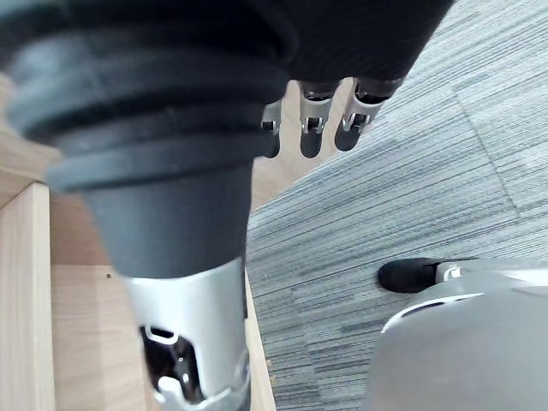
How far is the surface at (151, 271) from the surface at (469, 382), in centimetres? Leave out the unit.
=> 13.7
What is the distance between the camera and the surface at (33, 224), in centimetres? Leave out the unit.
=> 31.7
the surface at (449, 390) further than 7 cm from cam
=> Yep
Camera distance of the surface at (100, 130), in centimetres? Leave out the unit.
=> 4.5
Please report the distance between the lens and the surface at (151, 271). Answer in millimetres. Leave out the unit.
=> 53
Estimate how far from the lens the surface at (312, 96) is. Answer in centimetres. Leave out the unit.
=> 12.5
